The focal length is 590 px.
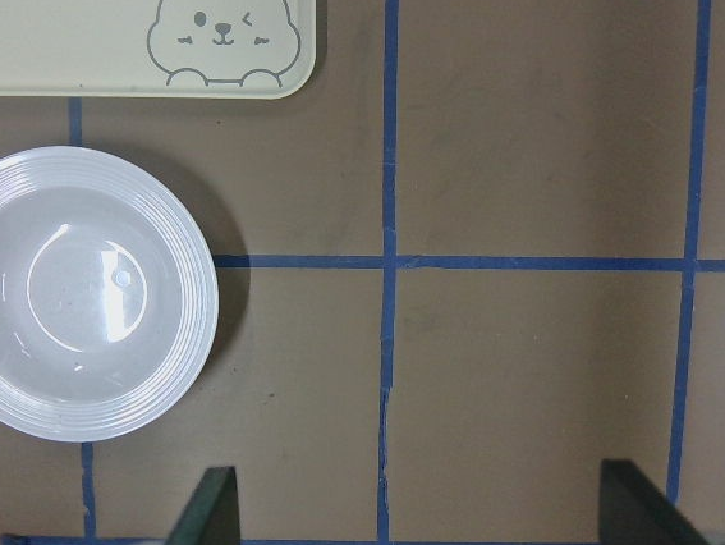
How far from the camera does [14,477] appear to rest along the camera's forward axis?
49.5cm

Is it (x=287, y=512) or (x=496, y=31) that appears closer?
(x=496, y=31)

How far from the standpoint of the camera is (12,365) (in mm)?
463

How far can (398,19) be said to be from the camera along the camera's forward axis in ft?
1.450

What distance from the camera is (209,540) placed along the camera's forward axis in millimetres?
123

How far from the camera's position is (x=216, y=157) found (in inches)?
18.04

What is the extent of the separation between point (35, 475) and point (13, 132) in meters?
0.277

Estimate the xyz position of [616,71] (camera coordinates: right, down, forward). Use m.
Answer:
(0.194, -0.154, 0.444)

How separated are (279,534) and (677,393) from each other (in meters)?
0.346

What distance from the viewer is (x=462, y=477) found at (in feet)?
1.600

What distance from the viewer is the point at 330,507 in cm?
49.3

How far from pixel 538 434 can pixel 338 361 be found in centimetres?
17.4

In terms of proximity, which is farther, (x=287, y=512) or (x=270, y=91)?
(x=287, y=512)

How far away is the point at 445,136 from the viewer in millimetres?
453

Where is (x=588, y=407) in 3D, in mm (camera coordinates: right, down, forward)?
(184, 110, 478)

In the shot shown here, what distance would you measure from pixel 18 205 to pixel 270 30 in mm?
228

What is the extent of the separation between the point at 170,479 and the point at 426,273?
269mm

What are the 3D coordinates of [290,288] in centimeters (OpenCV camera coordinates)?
(-5.7, 1.3, 47.1)

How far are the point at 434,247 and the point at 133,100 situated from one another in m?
0.258

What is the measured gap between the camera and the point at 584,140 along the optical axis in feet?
1.479
